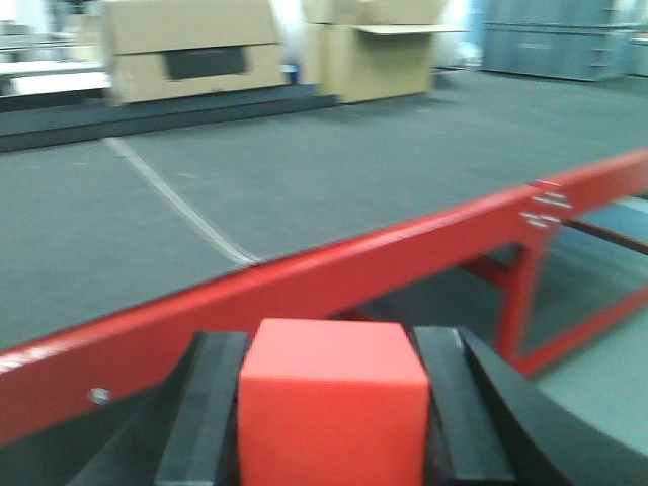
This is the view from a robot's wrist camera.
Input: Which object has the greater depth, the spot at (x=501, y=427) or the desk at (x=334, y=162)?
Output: desk at (x=334, y=162)
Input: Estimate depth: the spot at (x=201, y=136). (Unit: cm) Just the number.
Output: 130.5
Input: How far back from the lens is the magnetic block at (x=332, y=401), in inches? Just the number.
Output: 3.6
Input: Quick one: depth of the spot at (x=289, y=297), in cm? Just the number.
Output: 69.5
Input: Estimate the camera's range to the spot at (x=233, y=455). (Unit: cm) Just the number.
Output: 8.5
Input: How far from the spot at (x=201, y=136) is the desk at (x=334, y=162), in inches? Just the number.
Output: 16.1
